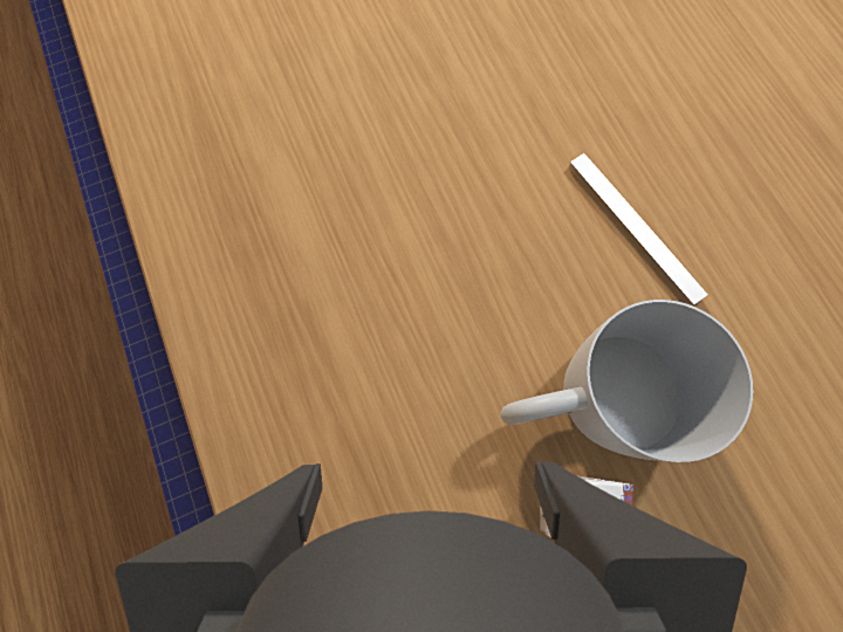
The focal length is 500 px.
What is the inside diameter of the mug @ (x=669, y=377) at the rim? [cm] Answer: 7 cm
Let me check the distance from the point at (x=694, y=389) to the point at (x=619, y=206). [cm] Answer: 11 cm
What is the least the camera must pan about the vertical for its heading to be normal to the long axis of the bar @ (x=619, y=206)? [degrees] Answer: 56 degrees
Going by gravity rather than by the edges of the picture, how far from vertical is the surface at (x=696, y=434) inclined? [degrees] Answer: 4 degrees
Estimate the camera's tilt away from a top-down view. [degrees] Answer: 15 degrees
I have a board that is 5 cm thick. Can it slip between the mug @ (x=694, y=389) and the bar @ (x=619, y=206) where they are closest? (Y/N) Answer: N
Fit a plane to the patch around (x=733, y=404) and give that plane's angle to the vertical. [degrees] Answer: 1 degree
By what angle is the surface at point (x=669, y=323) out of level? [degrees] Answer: 87 degrees
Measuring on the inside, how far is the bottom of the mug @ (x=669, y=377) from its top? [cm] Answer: 6 cm
